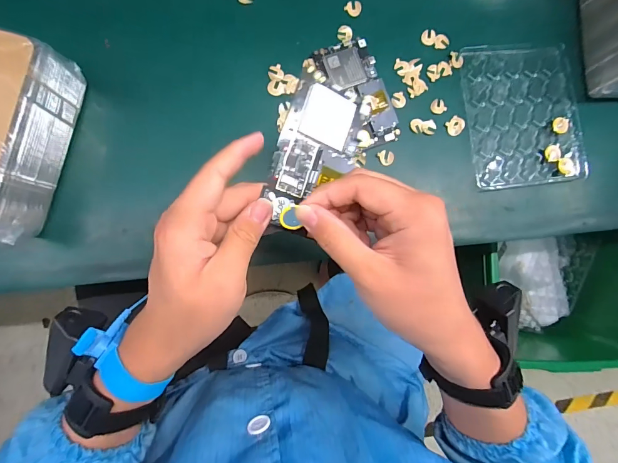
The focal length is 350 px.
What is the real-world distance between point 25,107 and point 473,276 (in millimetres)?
627

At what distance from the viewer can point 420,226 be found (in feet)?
0.69

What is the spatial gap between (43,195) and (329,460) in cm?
35.2

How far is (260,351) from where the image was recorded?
475 mm

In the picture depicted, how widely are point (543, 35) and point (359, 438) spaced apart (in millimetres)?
511

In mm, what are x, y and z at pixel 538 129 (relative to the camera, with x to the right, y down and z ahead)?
(281, -125, 426)

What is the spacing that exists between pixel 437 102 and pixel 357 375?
360 millimetres

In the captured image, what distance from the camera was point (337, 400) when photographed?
35.7 centimetres

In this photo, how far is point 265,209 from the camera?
0.25m

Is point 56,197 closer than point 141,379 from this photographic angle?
No

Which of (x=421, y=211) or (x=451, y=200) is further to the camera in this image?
(x=451, y=200)

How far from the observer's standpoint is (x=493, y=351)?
0.26 m

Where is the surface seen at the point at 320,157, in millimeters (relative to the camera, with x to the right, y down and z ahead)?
(9, -58, 274)

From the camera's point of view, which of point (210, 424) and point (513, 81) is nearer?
point (210, 424)

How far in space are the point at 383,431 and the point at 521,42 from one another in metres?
0.47

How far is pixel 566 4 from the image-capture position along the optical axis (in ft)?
1.45

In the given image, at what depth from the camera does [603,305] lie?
2.224 feet

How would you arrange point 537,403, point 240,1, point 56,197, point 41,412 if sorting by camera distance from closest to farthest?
point 41,412 → point 537,403 → point 56,197 → point 240,1

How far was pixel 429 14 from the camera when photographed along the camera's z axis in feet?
1.38

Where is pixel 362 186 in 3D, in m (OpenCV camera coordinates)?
(0.035, -0.029, 0.226)

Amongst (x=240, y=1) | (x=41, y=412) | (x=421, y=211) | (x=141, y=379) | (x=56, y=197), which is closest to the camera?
(x=421, y=211)

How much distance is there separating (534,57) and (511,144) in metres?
0.12

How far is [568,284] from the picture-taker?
2.326 ft
